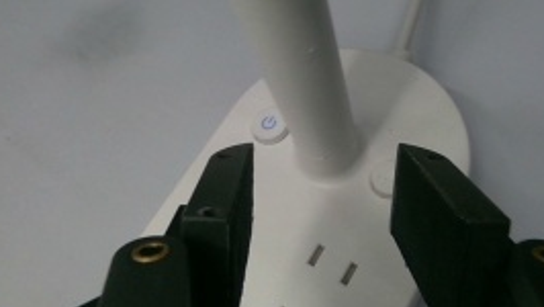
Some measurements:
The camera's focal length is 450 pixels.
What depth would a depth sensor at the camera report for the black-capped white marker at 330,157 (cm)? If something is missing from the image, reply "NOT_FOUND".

NOT_FOUND

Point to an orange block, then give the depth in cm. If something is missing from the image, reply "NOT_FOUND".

NOT_FOUND

